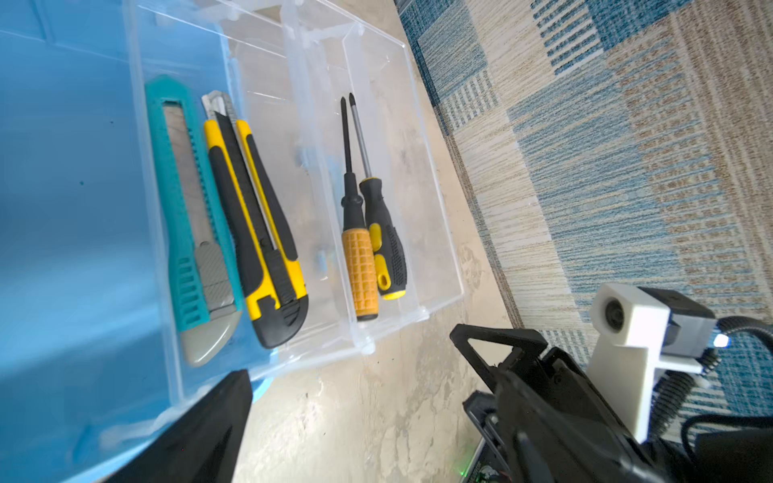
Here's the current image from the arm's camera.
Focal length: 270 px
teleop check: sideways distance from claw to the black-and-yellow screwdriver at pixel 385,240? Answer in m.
0.011 m to the right
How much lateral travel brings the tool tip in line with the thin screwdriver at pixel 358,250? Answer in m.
0.007 m to the left
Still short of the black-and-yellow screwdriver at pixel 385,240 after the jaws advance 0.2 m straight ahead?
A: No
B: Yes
A
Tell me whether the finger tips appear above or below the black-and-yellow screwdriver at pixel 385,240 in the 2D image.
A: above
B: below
B
